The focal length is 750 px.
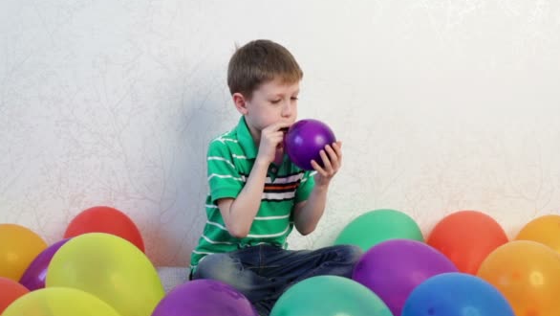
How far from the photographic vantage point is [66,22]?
2.05 metres

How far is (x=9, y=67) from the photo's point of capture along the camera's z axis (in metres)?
2.07

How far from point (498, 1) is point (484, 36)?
0.10 m

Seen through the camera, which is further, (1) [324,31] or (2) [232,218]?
(1) [324,31]

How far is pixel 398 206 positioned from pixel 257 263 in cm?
59

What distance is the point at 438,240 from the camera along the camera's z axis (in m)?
2.04

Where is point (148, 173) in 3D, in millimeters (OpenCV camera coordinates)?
(-370, 44, 2109)

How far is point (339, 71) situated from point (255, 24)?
27cm

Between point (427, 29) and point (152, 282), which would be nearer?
point (152, 282)

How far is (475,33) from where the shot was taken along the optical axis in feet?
6.87

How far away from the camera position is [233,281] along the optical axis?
166cm

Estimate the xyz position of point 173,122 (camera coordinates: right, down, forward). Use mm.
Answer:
(-297, -100, 2087)

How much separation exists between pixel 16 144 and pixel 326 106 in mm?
873

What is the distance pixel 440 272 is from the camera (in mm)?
1578

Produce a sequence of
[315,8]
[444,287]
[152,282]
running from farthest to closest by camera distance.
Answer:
1. [315,8]
2. [152,282]
3. [444,287]

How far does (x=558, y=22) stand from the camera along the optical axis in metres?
2.10

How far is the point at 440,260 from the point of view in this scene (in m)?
1.60

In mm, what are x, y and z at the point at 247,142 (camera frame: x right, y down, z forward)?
(-78, -37, 1781)

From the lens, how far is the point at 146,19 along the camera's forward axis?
2050 millimetres

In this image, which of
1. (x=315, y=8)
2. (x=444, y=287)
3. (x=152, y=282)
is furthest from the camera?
(x=315, y=8)

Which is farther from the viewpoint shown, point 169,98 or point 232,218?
point 169,98

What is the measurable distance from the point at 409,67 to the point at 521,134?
383 mm

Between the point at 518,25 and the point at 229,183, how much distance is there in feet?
3.17
